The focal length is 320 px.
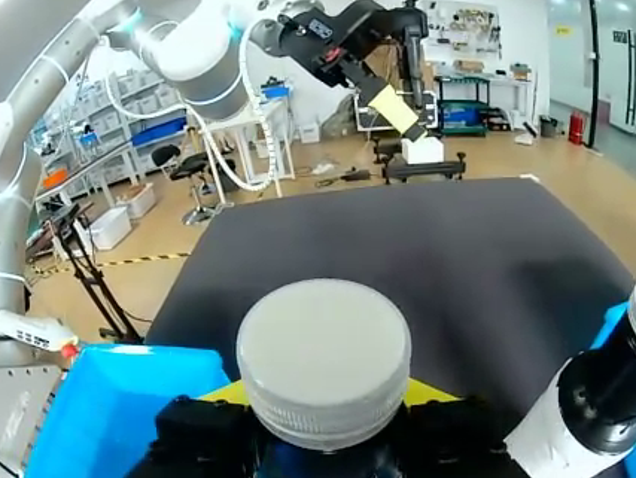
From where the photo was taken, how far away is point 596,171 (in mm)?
2202

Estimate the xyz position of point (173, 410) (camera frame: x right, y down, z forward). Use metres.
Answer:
(-0.045, 0.050, 0.077)

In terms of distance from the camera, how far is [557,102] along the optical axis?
3.385 m

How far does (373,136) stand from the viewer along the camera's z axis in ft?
11.106

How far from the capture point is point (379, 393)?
64mm

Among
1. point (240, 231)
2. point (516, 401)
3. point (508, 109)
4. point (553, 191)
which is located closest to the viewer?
point (516, 401)

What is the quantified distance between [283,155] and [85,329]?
2226mm

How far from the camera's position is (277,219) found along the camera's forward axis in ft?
1.800

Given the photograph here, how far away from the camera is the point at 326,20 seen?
0.277 m

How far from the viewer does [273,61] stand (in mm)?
3603

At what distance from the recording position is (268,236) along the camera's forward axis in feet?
1.650

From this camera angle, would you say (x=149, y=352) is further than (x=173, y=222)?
No

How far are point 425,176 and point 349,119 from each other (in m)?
1.778

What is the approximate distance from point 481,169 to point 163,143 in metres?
3.804

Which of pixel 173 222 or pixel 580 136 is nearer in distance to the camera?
pixel 173 222

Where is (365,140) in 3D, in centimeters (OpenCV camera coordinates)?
(54.5, -116.6, 356.7)

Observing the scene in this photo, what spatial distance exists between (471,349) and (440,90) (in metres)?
3.898
